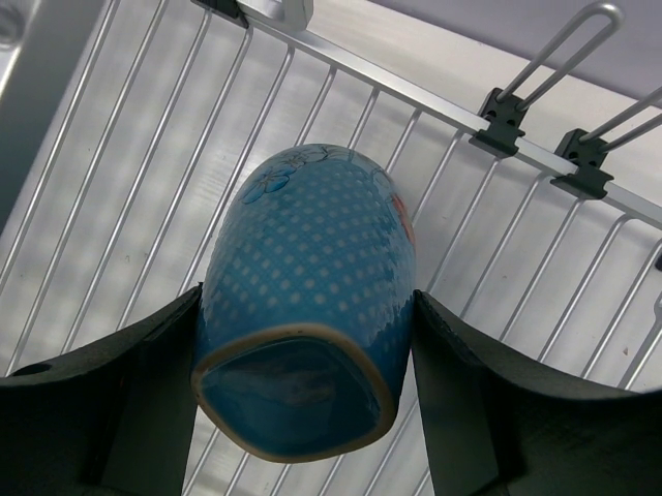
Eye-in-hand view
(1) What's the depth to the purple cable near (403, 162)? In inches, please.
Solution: No purple cable visible
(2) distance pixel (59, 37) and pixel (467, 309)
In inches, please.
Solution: 12.2 in
